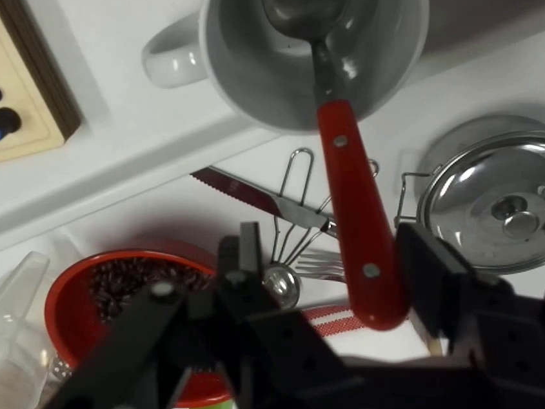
Question: The knife at (253, 197) farther than the lidded steel pot at (515, 203) by? Report lengths in cm. Return JSON.
Answer: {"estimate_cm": 5.2}

Question: Give me the depth of point (22, 109). Report lengths in cm. Return JSON.
Answer: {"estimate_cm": 26.7}

Question: Compare the depth of the spoon at (356, 203) and point (197, 220); which is closer to the camera? Return JSON.
Answer: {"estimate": "spoon at (356, 203)"}

Question: please estimate depth for point (162, 77)
Report lengths in cm. Return JSON.
Answer: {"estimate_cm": 19.6}

